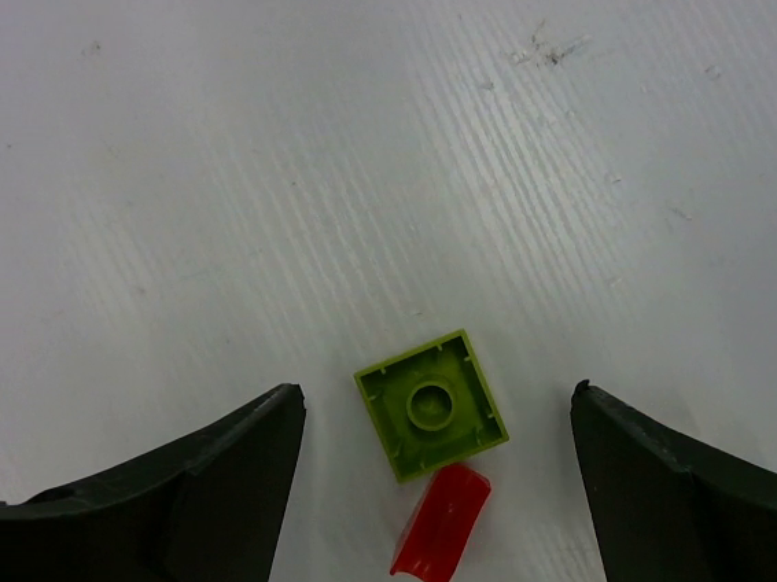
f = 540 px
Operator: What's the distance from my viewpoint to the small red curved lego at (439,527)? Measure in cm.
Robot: 15.1 cm
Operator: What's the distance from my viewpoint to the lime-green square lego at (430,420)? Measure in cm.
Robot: 14.6 cm
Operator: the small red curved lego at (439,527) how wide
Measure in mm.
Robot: 16 mm
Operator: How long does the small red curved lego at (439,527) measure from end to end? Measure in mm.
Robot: 33 mm
